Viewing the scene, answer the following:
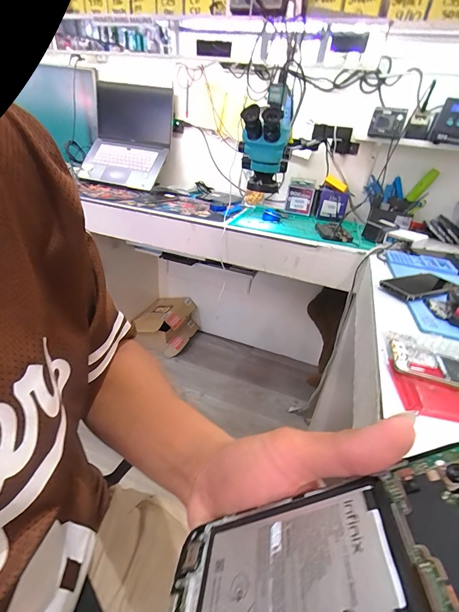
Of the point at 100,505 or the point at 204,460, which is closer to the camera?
the point at 204,460

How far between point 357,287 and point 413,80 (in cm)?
55.8

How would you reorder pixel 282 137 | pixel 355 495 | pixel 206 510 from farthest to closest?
pixel 282 137, pixel 206 510, pixel 355 495

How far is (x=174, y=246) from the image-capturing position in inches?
41.17

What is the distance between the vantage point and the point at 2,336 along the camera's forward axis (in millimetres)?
182

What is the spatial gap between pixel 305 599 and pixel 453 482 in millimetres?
74

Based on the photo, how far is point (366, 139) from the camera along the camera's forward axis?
37.58 inches

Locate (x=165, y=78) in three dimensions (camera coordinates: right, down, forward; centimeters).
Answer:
(-23.7, -83.9, 113.4)

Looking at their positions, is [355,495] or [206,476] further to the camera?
[206,476]

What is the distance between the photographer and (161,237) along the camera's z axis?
103.4 cm

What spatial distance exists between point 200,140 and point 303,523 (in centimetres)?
131.1

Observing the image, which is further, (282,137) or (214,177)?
(214,177)

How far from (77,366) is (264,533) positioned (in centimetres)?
19.2

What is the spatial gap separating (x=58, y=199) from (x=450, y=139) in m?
1.037

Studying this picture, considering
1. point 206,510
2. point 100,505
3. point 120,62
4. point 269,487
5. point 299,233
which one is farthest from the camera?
point 120,62

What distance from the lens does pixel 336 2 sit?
68.8 centimetres

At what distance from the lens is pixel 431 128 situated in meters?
0.835

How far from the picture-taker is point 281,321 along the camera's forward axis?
1.552 meters

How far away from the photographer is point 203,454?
21.6cm

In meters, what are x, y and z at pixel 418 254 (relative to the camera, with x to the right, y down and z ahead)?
(0.501, -0.136, 0.812)

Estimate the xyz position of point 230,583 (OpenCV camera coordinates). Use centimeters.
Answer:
(0.1, 12.9, 14.2)

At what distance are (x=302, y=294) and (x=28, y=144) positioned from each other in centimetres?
126.7

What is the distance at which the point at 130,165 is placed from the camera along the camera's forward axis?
1210 millimetres
